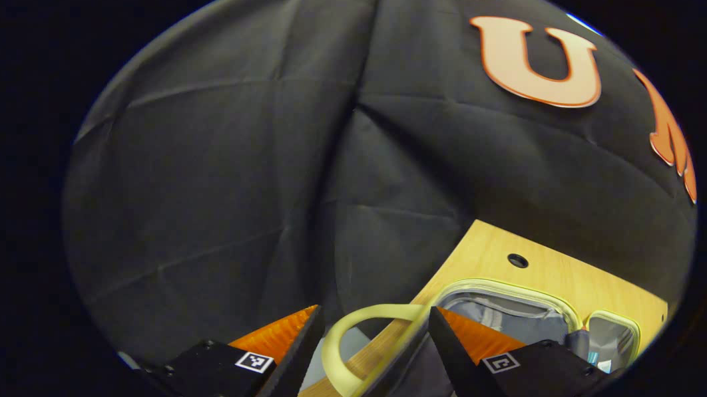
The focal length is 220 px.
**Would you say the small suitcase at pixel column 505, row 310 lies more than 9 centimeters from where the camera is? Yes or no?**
Yes

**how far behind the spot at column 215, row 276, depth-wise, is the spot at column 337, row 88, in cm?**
8.8

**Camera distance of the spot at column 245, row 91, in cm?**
37.5

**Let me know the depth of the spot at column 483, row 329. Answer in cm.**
8.2

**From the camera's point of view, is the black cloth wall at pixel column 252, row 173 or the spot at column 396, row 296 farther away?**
spot at column 396, row 296

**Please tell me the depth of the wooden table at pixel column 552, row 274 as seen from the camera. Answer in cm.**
28.0

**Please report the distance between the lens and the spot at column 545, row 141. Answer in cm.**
30.2

